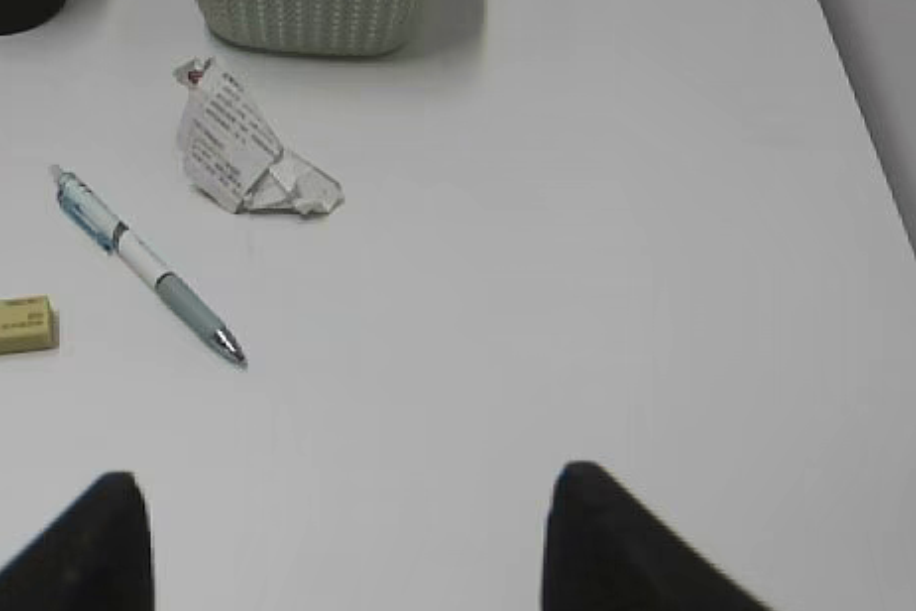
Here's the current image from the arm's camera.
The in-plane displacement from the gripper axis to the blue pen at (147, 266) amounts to 9 cm to the left and 8 cm down.
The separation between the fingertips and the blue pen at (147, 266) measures 33 cm.
